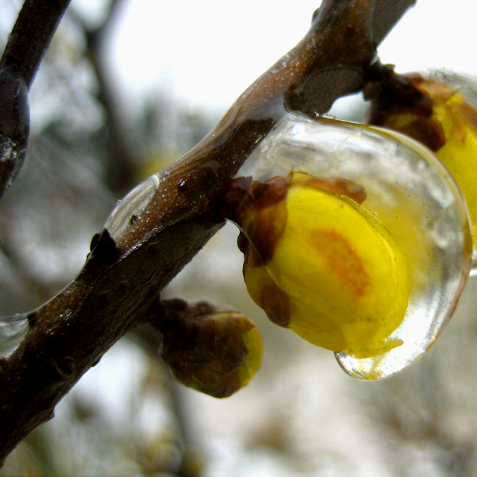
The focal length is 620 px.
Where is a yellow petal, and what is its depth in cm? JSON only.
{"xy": [333, 275], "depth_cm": 4.2}
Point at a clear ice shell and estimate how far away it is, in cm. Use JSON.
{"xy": [396, 207], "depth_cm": 4.3}
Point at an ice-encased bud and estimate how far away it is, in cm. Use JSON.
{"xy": [352, 241], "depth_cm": 4.3}
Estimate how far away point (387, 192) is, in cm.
4.3
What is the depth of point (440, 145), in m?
0.06
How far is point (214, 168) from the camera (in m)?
0.05
